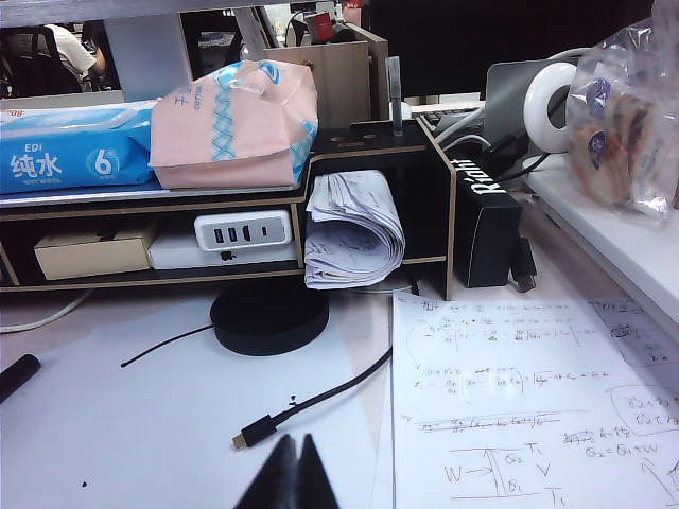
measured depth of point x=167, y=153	35.3cm.
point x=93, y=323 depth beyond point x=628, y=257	6.2cm.
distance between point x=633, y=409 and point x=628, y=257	12.0cm.
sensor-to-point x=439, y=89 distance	77.5cm.
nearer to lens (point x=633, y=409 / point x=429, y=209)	Point x=633, y=409.
